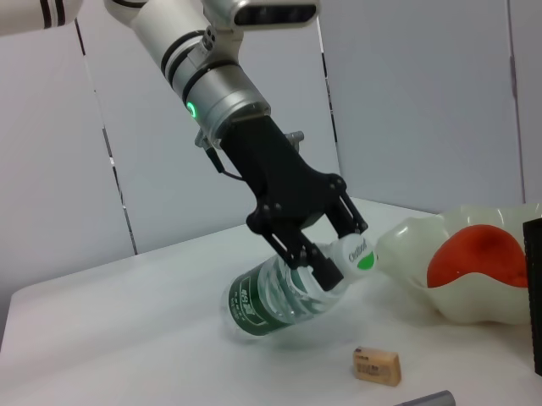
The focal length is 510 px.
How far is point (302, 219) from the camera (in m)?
0.36
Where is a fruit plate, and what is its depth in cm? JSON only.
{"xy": [475, 298], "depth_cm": 40.2}
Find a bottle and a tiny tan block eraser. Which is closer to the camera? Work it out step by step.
Bottle: pixel (272, 298), depth: about 41.3 cm
Tiny tan block eraser: pixel (375, 365), depth: about 37.2 cm
Depths: 37.2 < 41.3
Answer: tiny tan block eraser
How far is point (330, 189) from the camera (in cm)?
37.1
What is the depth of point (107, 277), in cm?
76.0
